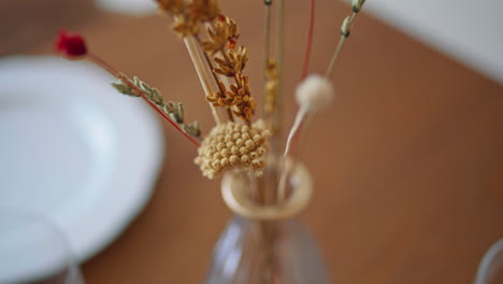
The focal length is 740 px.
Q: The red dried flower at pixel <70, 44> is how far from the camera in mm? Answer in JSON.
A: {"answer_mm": 261}
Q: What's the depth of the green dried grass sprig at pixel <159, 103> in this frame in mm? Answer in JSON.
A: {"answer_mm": 277}
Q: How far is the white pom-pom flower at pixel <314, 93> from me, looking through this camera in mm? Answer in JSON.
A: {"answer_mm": 277}
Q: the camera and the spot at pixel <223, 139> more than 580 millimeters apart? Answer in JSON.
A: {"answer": false}
